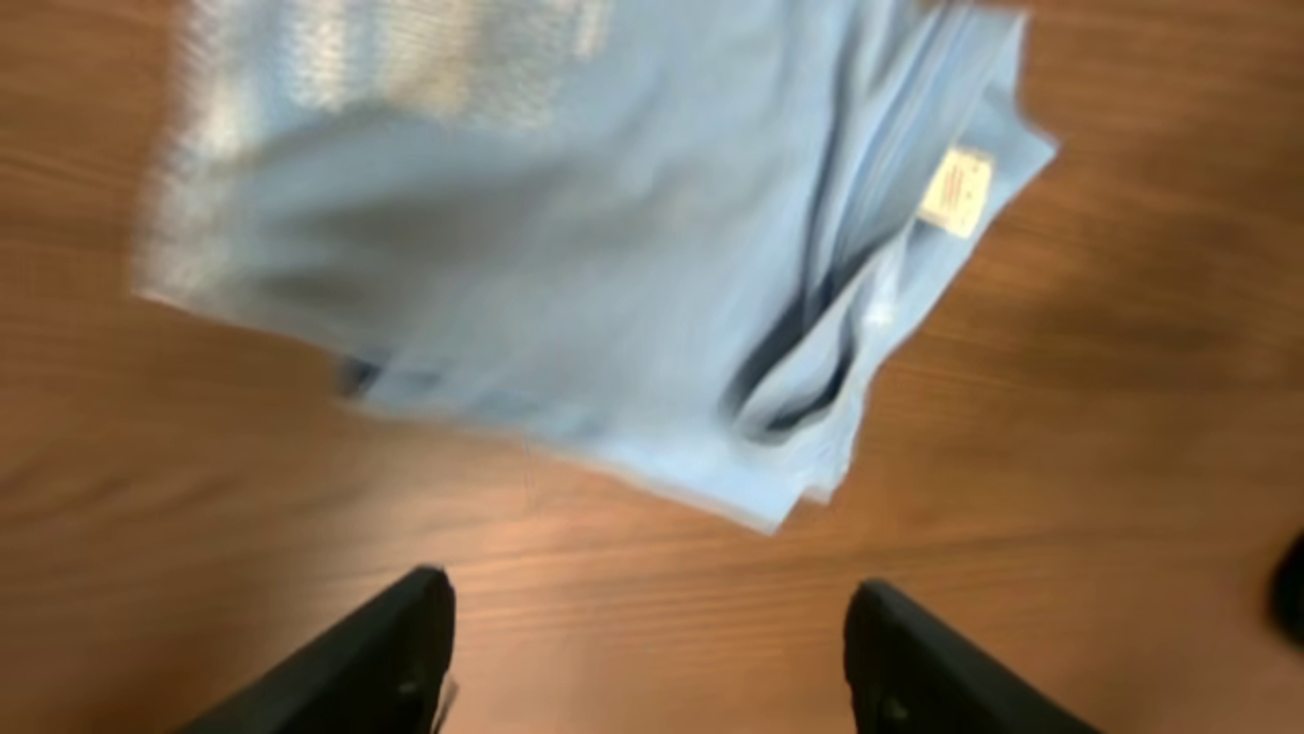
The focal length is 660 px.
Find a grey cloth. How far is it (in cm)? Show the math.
Location: (559, 200)
Opposite edges: (143, 265), (960, 265)
Size in the image = 960 - 143 = 817 px
Physical size ~ 26.7 cm
Distance = focal length * physical size / size in the image = 660 * 26.7 / 817 = 21.6 cm
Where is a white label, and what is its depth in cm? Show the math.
Location: (952, 204)
Opposite edges: (943, 228), (976, 151)
Size in the image = sqrt((976 - 943)**2 + (228 - 151)**2) = 84 px
Physical size ~ 2.9 cm
Distance = focal length * physical size / size in the image = 660 * 2.9 / 84 = 22.8 cm
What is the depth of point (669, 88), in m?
0.214
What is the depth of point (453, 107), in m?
0.210
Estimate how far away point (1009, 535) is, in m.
0.325
